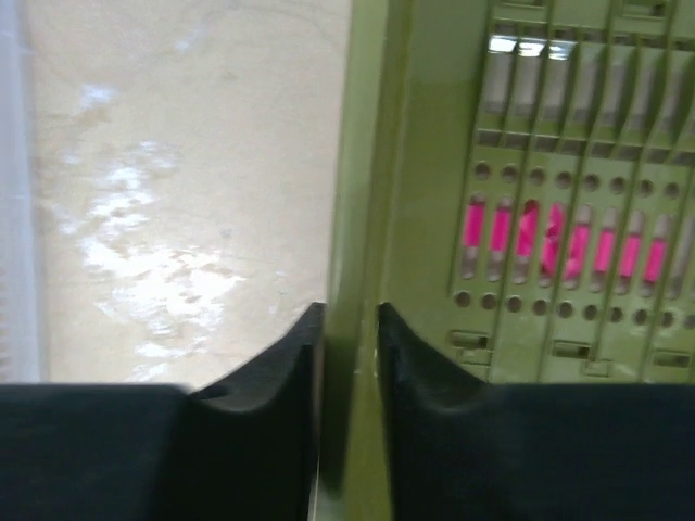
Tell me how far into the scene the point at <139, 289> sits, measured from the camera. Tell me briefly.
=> 28.5cm.
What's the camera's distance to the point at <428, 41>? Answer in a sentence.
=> The point at <428, 41> sits about 23.4cm away.
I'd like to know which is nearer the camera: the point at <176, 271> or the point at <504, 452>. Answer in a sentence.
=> I'd say the point at <504, 452>.
